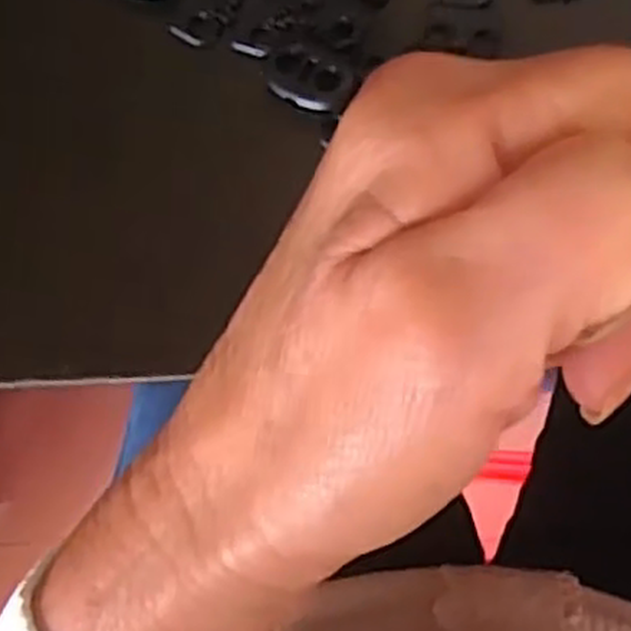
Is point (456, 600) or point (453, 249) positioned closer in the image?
point (453, 249)

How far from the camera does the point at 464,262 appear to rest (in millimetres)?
118

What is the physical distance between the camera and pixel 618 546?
448 millimetres

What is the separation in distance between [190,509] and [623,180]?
86 millimetres

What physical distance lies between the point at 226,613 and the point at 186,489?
0.071 ft

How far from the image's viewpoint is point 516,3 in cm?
21.1

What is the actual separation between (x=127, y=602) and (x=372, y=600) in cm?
19.7

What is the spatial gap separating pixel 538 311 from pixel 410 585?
0.242 meters

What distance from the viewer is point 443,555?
17.48 inches

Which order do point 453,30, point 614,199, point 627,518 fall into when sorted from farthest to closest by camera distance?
point 627,518
point 453,30
point 614,199

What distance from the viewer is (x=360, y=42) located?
0.203 m

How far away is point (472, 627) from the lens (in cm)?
30.7

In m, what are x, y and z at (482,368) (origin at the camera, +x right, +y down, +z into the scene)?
(0.022, 0.007, 0.119)

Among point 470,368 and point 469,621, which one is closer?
point 470,368

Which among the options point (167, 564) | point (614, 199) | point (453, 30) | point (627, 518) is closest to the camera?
point (614, 199)

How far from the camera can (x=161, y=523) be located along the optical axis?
15.4 cm

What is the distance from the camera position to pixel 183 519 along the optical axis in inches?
6.02

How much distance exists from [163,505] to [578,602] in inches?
8.48

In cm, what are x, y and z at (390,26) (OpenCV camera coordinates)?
(1.7, -6.6, 20.7)

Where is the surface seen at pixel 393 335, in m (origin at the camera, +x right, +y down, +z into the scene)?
(0.010, 0.003, 0.121)

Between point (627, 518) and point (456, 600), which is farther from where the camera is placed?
point (627, 518)

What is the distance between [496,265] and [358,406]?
0.027 m

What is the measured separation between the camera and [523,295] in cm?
11.6
